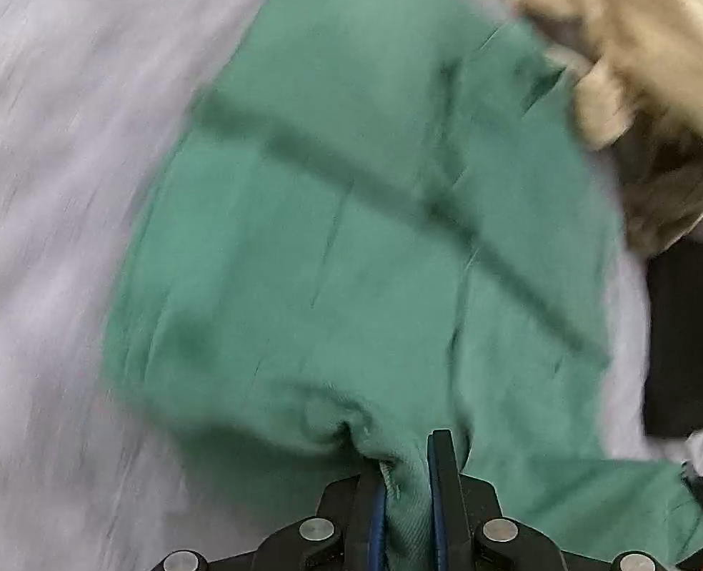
Q: Say the depth of the spot at (541, 3).
A: 444 mm
Q: Between the spot at (673, 179) and the spot at (147, 88), what's closest to the camera?
A: the spot at (147, 88)
Q: Which is further into the scene, the spot at (575, 37) or the spot at (634, 324)?
A: the spot at (634, 324)
Q: What's the camera depth reading for the spot at (117, 40)?
A: 247 mm
Q: depth from camera for the spot at (689, 121)
A: 457 mm
